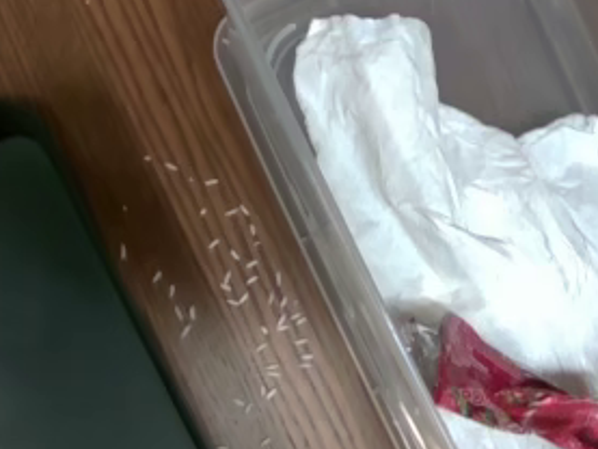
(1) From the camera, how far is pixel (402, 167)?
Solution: About 33.1 centimetres
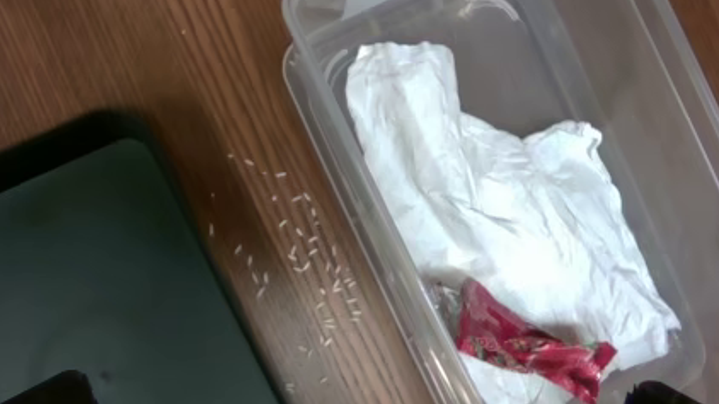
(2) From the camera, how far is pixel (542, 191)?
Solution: About 34.9 centimetres
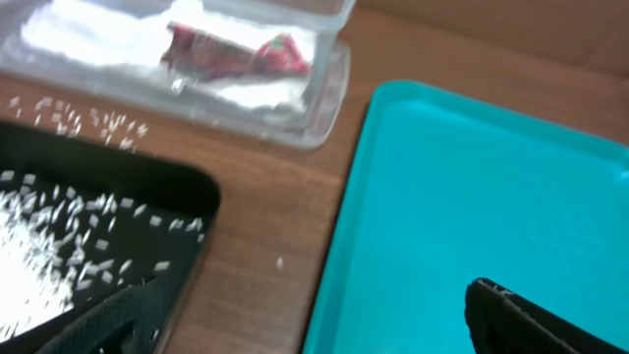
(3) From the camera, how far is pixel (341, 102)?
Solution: About 30.6 centimetres
